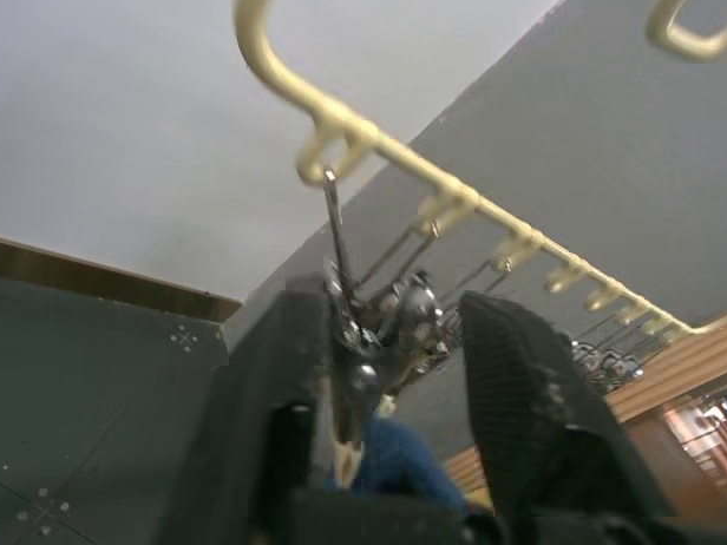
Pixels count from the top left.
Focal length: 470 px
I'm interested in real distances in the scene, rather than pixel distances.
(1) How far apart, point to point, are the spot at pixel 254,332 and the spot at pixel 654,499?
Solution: 6.4 centimetres
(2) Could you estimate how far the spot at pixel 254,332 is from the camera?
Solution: 7.9 centimetres
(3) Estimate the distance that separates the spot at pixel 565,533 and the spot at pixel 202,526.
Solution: 4.1 centimetres
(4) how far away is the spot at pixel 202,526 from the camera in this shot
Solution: 5.3 centimetres
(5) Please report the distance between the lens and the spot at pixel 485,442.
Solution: 8.0 centimetres
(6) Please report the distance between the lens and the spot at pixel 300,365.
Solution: 6.9 centimetres
